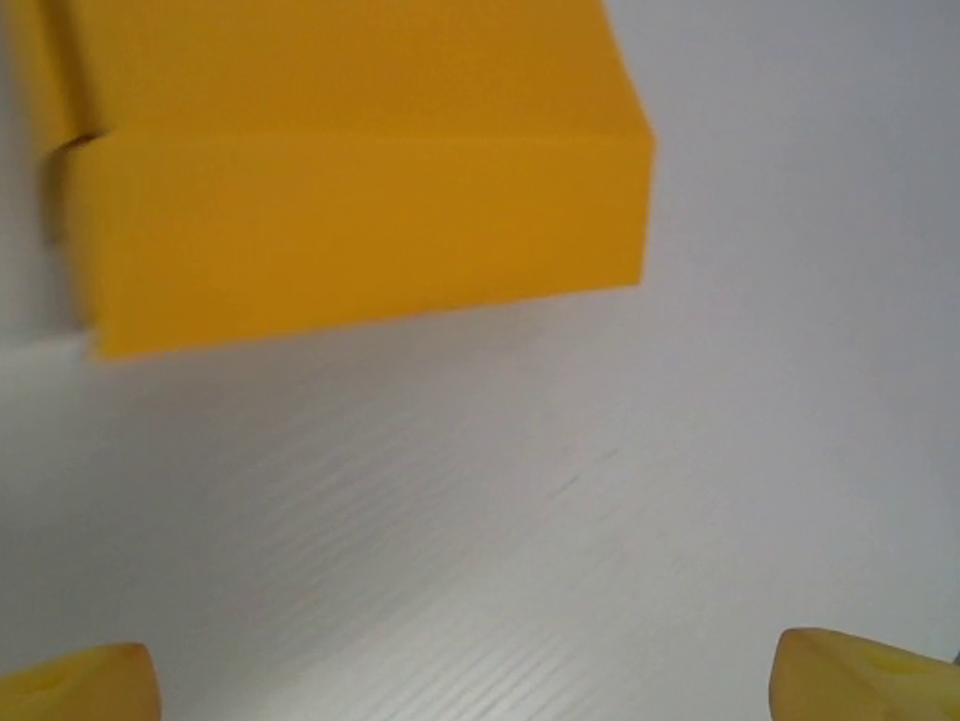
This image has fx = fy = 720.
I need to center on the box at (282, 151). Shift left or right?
Left, I think.
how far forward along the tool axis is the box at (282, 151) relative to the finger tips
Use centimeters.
Estimated 7.3 cm.
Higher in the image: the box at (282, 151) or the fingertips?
The box at (282, 151) is higher in the image.
